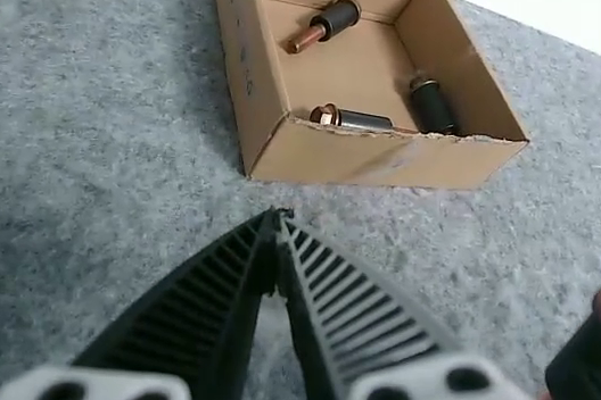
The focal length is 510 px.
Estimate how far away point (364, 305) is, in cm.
9.3
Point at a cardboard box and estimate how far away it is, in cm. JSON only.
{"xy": [241, 58], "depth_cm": 26.6}
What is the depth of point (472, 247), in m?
0.28
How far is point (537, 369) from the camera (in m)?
0.25
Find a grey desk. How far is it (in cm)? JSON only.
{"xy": [58, 136], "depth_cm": 22.2}
